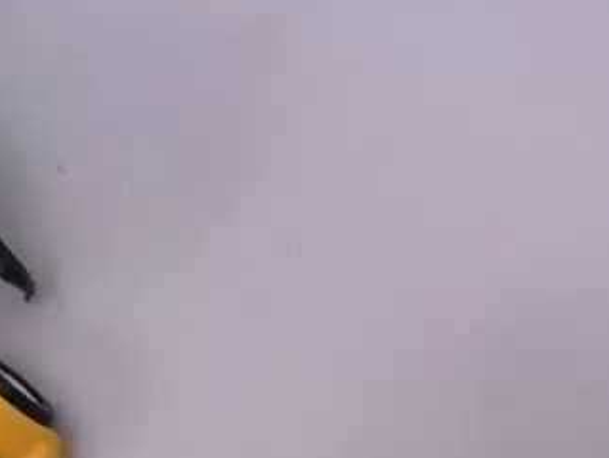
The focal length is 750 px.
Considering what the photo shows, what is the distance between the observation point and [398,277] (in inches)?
8.41

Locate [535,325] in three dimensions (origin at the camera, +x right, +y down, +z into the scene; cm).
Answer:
(6.4, 2.7, 20.5)

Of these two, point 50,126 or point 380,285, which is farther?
point 50,126

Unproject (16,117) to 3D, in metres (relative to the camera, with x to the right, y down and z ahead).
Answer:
(-0.091, -0.034, 0.245)

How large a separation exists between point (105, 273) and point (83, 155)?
4.0 cm

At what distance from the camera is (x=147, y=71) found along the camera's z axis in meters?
0.249

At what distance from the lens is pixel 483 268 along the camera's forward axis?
0.213 meters

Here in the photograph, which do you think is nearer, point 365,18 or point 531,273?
point 531,273

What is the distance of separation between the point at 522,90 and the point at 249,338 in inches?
4.48

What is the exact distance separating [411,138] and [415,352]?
0.067m

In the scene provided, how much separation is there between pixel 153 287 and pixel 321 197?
5.6 centimetres

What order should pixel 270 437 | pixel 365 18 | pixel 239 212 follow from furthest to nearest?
1. pixel 365 18
2. pixel 239 212
3. pixel 270 437

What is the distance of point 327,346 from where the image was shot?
20.7 cm

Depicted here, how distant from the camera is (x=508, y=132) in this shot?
0.756 ft

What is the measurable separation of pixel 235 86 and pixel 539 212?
101 mm

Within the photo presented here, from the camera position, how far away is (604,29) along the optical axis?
24.3 centimetres

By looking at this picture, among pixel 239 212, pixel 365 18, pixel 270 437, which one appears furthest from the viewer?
pixel 365 18

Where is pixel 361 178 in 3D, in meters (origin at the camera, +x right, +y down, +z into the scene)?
(0.017, -0.015, 0.228)

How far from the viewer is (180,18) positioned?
0.256m

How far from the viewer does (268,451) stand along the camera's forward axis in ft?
0.643

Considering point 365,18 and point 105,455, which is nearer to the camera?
point 105,455

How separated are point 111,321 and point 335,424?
0.070 metres

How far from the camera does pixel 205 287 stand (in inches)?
8.54
